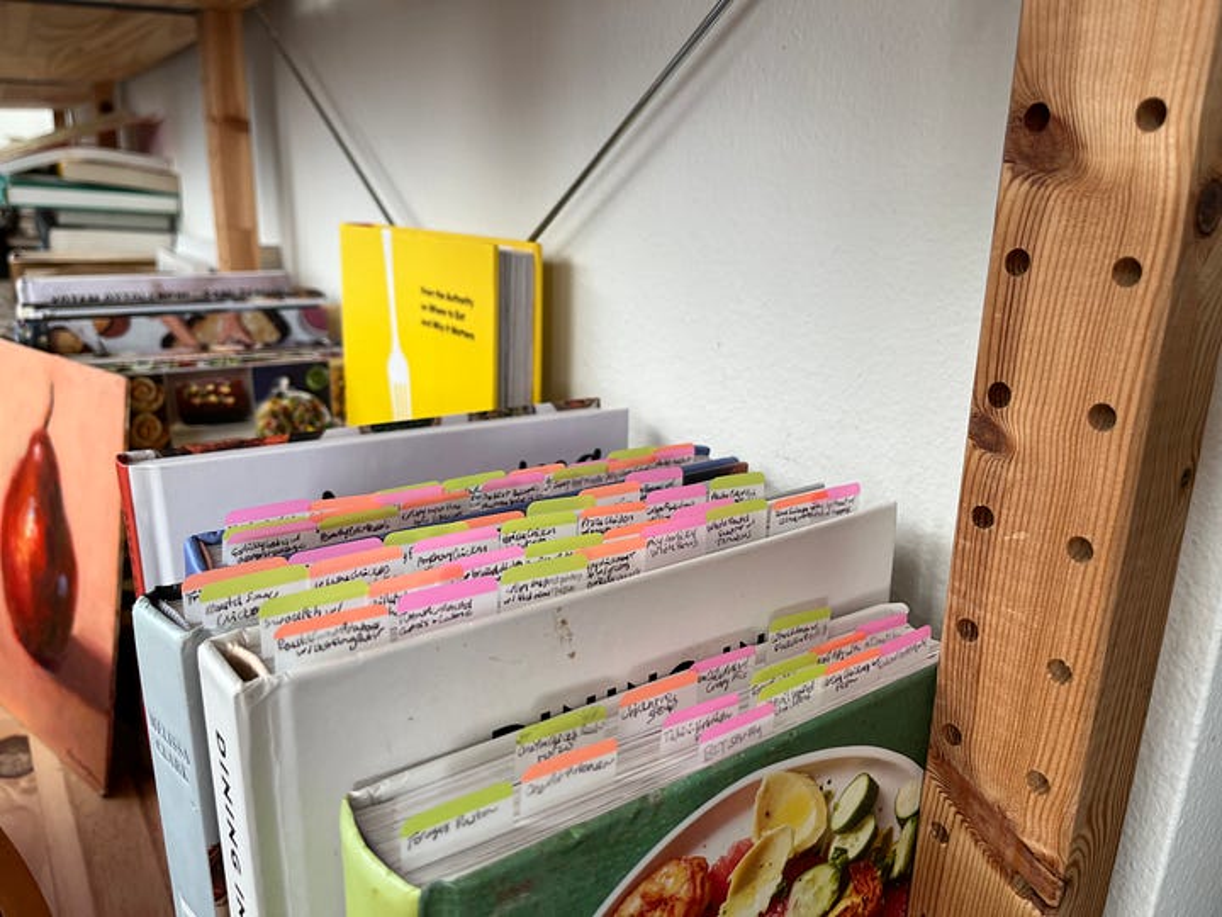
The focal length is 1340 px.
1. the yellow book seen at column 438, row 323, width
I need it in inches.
4.8 in
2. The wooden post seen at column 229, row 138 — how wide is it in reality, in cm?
3.6 cm
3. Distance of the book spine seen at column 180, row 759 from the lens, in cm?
49.0 cm
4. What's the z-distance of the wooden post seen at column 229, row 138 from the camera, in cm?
119.4 cm
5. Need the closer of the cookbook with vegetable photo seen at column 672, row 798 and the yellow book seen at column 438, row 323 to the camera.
the cookbook with vegetable photo
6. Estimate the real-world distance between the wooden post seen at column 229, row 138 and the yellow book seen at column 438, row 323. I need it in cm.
49.4 cm
